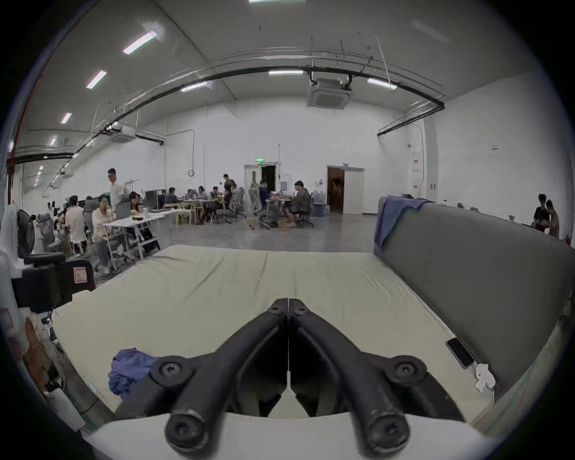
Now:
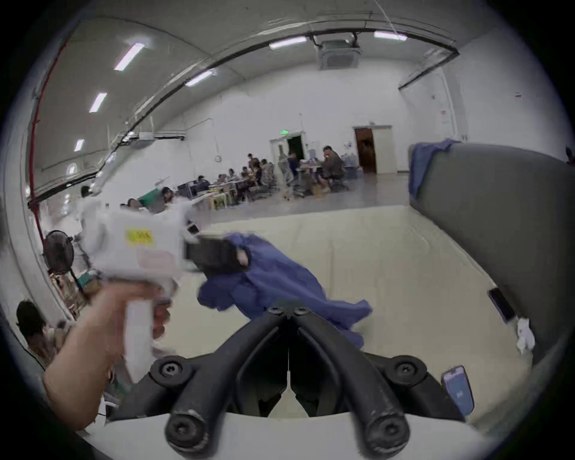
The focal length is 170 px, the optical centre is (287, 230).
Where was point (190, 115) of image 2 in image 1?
[175, 121]
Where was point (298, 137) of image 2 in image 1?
[273, 166]
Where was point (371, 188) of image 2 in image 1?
[335, 228]
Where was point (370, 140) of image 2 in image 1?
[341, 180]
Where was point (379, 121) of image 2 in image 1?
[353, 163]
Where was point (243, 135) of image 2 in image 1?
[220, 155]
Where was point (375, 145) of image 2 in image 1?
[344, 185]
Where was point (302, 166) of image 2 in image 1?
[272, 197]
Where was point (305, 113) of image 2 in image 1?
[284, 144]
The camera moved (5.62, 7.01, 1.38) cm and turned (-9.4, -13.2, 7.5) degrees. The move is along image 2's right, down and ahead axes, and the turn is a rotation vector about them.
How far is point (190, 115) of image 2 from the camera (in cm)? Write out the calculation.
Match in image 1: (175, 121)
Lens distortion: too large to triangulate
Depth by eye: about 619.7 cm
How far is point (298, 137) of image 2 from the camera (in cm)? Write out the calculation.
Match in image 1: (273, 166)
Lens distortion: too large to triangulate
Depth by eye: about 615.3 cm
